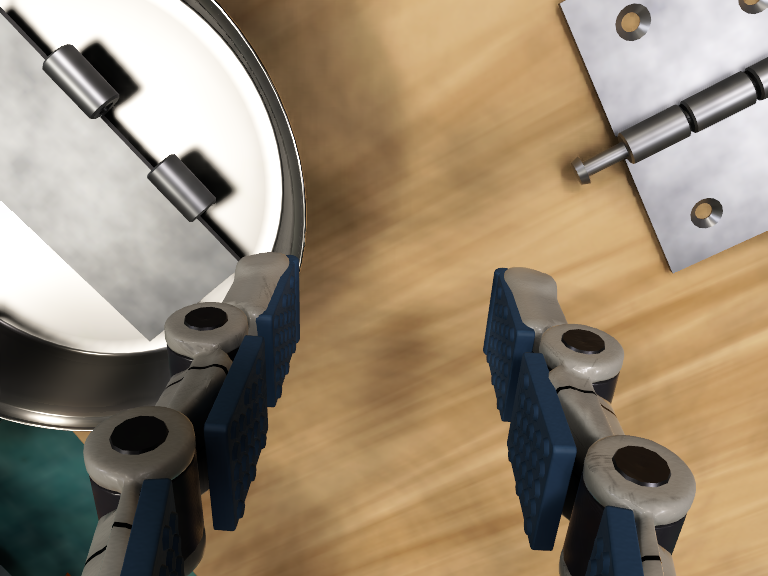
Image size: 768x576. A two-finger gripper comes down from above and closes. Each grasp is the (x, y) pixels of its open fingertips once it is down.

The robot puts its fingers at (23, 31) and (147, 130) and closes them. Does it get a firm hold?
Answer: Yes

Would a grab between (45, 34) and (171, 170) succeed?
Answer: No

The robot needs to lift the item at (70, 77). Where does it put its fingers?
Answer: [[49, 121], [124, 41]]

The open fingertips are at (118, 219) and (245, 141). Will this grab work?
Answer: Yes

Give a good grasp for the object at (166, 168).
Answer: [[149, 221], [224, 148]]

